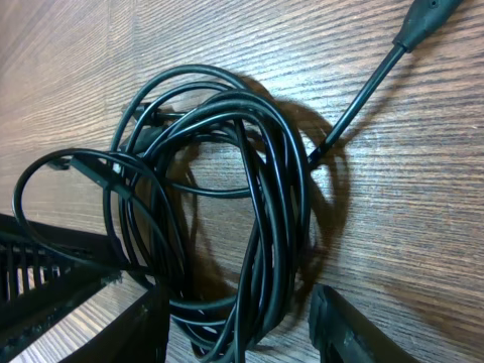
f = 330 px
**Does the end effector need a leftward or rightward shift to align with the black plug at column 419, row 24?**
right

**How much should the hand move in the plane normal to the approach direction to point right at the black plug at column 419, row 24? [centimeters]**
right: 5.1 centimeters, up: 7.3 centimeters

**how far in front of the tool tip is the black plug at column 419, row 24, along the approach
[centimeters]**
3.3 centimeters

